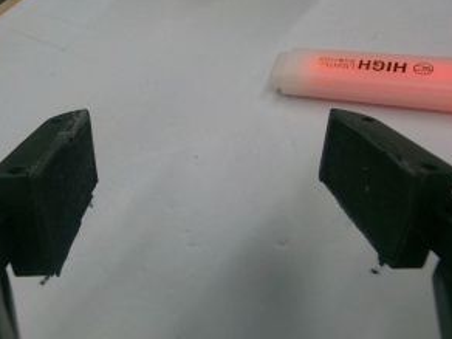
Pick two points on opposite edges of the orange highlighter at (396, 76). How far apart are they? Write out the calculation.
Real size ~ 2.3 cm
Edge pixels: (395, 105), (397, 54)
Size in pixels = sqrt((397 - 395)**2 + (105 - 54)**2) = 51 px
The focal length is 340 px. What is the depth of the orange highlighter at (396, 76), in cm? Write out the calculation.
Distance = focal length * real size / size in pixels = 340 * 2.3 / 51 = 15.3 cm
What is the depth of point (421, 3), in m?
0.183
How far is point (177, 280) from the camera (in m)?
0.132
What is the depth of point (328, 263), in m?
0.120
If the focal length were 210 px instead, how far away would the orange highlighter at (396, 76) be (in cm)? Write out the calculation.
Distance = focal length * real size / size in pixels = 210 * 2.3 / 51 = 9.5 cm
